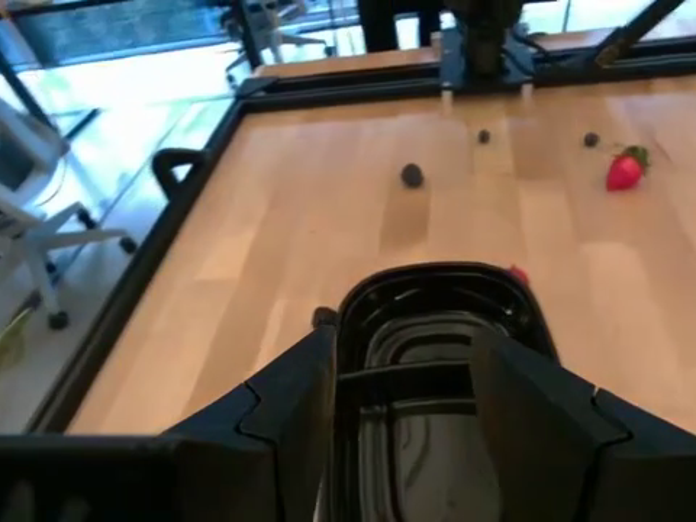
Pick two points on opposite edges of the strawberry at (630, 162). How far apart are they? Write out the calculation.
Actual size: about 4.8 cm
Endpoints: (617, 190), (638, 147)
Size in pixels = sqrt((638 - 617)^2 + (190 - 147)^2) = 48 px
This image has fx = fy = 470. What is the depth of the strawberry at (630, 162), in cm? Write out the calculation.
Depth = focal length * actual size / size in pixels = 470 * 4.8 / 48 = 47.0 cm
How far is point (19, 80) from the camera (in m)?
2.13
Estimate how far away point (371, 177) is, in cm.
55.3
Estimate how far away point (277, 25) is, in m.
2.25
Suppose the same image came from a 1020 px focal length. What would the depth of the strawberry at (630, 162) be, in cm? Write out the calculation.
Depth = focal length * actual size / size in pixels = 1020 * 4.8 / 48 = 102.0 cm
